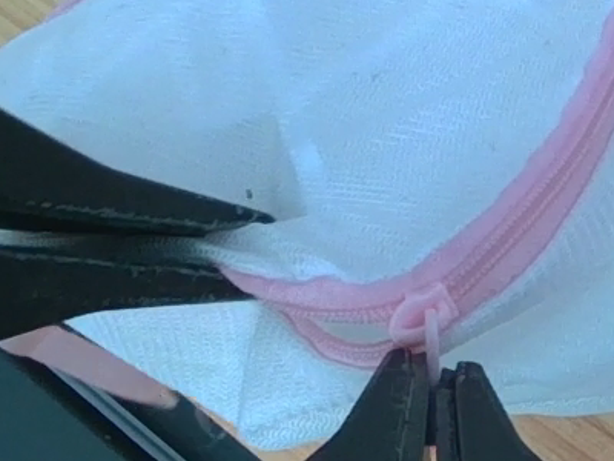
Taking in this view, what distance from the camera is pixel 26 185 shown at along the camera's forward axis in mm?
127

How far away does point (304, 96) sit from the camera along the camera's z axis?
171 millimetres

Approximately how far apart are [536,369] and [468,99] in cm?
5.1

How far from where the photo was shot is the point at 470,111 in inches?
6.41

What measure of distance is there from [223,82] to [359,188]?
0.036m

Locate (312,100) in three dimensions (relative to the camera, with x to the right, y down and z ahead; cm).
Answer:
(0.2, -2.2, 17.0)

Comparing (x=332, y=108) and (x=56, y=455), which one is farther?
(x=56, y=455)

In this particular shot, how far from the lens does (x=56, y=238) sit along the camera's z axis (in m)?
0.140

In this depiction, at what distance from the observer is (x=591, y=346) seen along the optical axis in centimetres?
17.6

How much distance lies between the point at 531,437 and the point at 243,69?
0.436 ft

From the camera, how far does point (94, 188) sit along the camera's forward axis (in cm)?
13.6

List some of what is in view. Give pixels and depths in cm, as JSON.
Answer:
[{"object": "pink zipper", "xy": [574, 171], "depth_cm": 15.7}]

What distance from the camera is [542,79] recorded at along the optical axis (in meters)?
0.164

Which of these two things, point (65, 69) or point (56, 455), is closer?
point (65, 69)

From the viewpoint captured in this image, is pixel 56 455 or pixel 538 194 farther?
pixel 56 455

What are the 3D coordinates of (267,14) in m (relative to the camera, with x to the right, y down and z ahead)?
(-0.006, -0.039, 0.185)

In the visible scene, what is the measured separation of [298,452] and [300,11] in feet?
0.490

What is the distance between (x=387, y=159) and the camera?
0.524 ft
